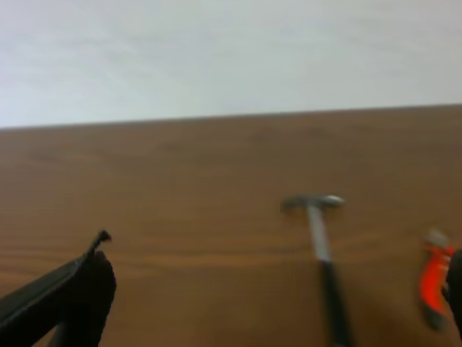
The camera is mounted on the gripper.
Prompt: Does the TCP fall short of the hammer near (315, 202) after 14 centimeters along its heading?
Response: Yes

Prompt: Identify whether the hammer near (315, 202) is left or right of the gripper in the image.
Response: Right for the hammer near (315, 202).

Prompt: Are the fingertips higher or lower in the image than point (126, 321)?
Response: The fingertips are higher in the image.

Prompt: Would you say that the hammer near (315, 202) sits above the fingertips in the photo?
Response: Yes.

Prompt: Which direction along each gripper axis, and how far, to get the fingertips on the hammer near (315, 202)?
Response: It's 4.1 centimeters right, 14.3 centimeters down and 26.3 centimeters forward in the gripper's frame.

